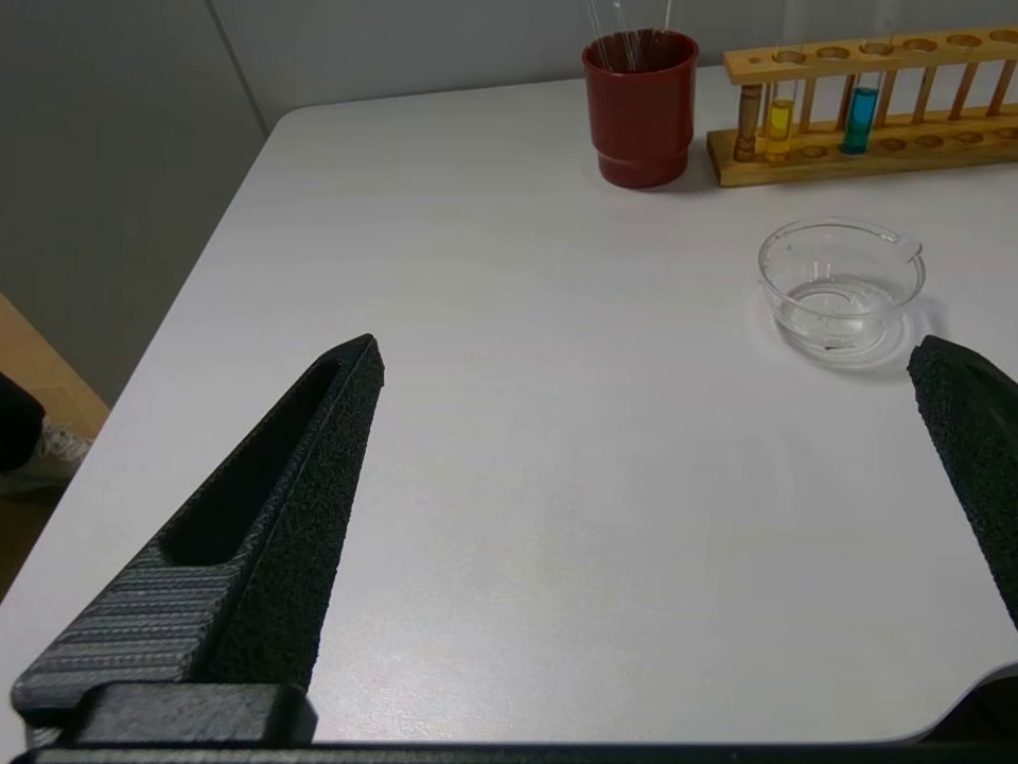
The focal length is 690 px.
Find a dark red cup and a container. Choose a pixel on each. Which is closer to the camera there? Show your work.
Dark red cup: pixel (639, 107), depth ≈ 46.4 cm
Container: pixel (840, 284), depth ≈ 41.4 cm
Depths: 41.4 < 46.4
Closer: container
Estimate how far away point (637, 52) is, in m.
0.51
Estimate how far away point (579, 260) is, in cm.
45.6
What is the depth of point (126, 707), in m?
0.06
